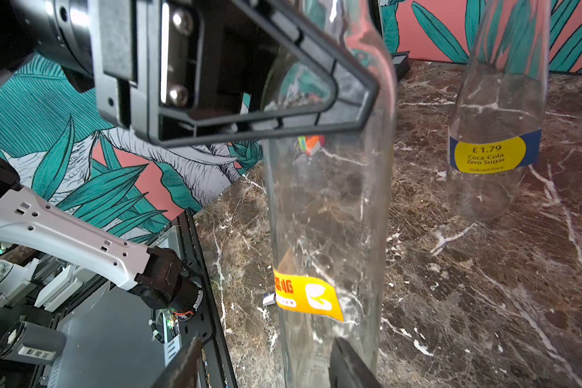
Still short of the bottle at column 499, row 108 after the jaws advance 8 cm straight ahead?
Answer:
yes
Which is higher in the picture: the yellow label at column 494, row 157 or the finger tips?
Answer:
The yellow label at column 494, row 157 is higher in the picture.
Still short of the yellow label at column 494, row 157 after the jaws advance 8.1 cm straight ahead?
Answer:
yes
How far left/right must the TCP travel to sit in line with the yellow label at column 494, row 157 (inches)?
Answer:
Maybe 9.6 in to the right.
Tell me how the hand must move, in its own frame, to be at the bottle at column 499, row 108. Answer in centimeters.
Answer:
It's 22.0 cm to the right, 7.4 cm up and 17.7 cm forward.
